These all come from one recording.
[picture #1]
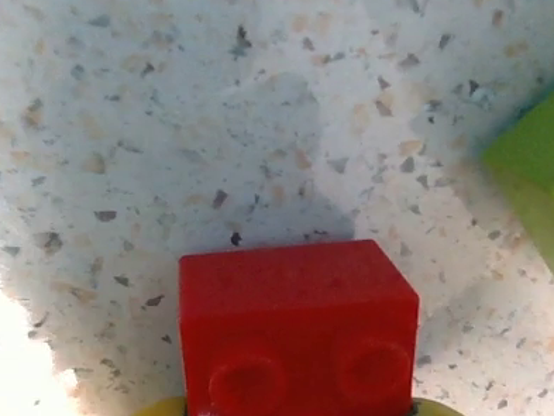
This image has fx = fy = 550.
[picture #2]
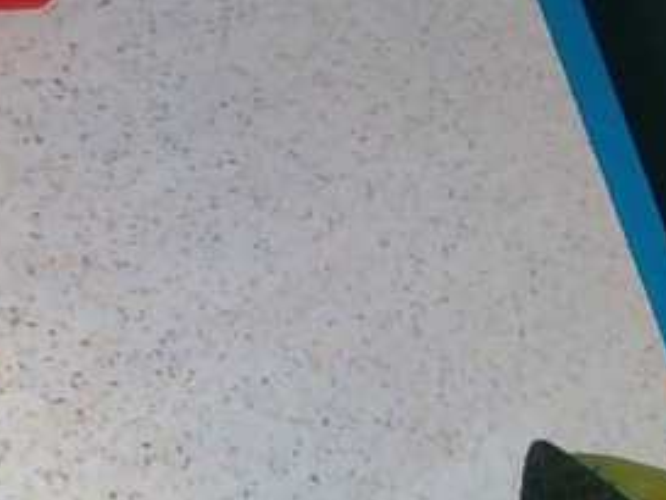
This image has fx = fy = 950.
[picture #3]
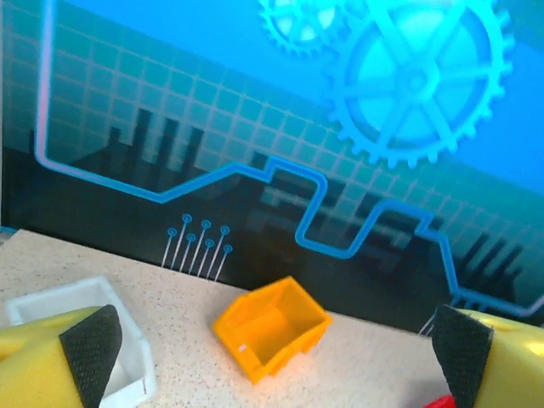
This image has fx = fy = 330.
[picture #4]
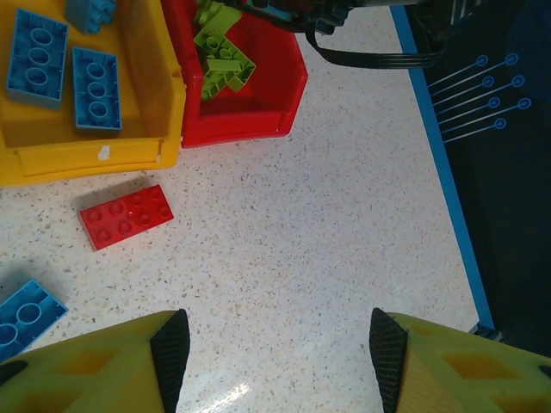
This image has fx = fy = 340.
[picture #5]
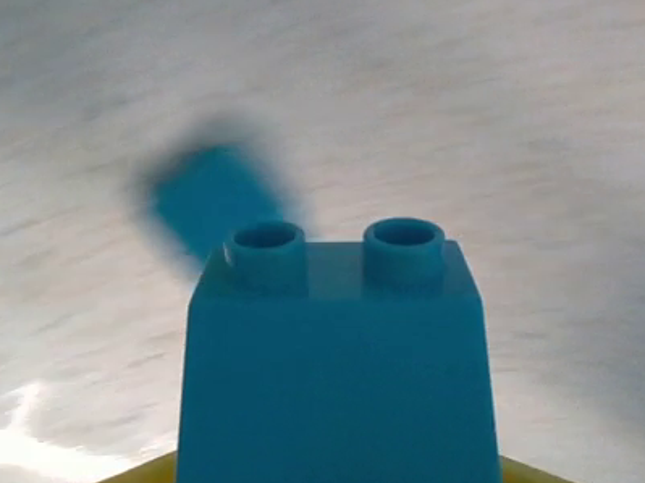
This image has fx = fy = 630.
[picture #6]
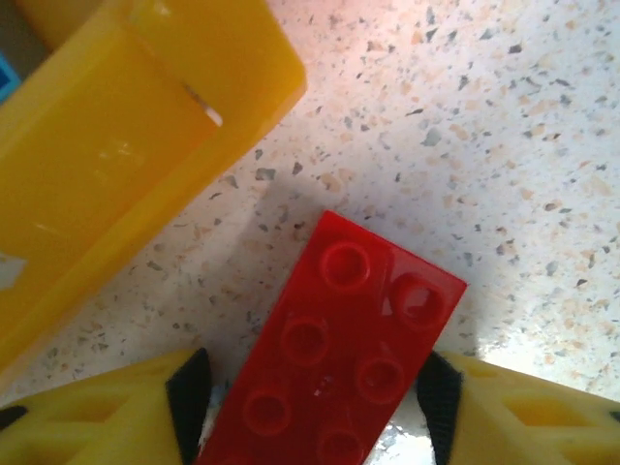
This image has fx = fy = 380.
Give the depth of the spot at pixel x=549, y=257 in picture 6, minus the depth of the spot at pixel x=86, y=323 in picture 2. -23.7 centimetres
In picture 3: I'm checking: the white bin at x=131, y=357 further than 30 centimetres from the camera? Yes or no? yes
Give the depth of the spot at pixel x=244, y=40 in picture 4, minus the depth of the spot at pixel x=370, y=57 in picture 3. -13.9 centimetres
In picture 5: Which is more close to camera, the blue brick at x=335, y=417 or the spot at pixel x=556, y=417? the blue brick at x=335, y=417
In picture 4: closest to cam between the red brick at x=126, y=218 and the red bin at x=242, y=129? the red brick
